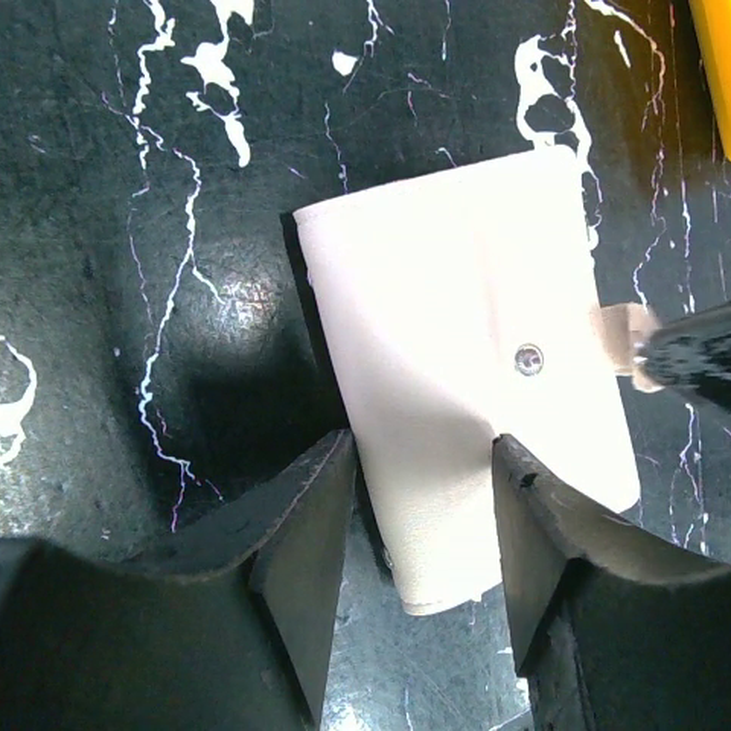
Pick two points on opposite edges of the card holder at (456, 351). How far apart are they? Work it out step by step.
Actual size ≈ 7.0 cm
Edge pixels: (347, 413), (603, 353)
Size in pixels = √((603 - 347)² + (413 - 353)²) = 263 px
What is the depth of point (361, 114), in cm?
14.6
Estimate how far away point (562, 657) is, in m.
0.076
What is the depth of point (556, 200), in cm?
15.1
